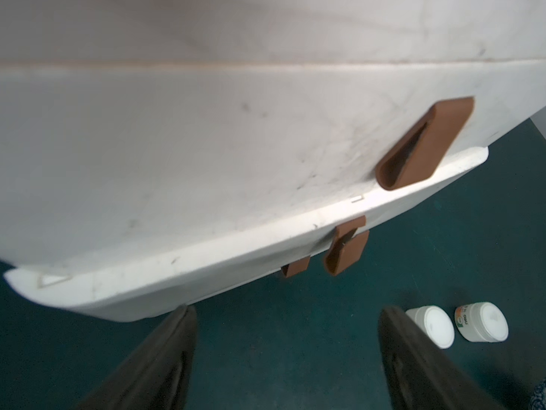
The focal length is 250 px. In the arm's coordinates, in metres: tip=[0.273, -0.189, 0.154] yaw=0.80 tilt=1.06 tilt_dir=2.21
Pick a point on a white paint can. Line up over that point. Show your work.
White paint can: pixel (479, 319)
Where the gripper would land: (241, 338)
Gap right in the image ≈ 0.231 m
Gap up in the image ≈ 0.017 m
Image right, in the arm's axes = (cos(yaw), sin(yaw)) = (cos(0.80), sin(0.80)) = (0.697, 0.717)
Image up, in the arm's axes = (-sin(yaw), cos(yaw)) = (-0.717, 0.697)
Move = gap right · image right + gap up · image up = 0.231 · (0.697, 0.717) + 0.017 · (-0.717, 0.697) = (0.149, 0.177) m
New position = tip + move = (0.273, -0.189) + (0.149, 0.177) = (0.422, -0.012) m
Length of the move = √(0.149² + 0.177²) = 0.231 m
Lined up before moving (within 0.02 m)? 0.231 ≥ 0.02, so no
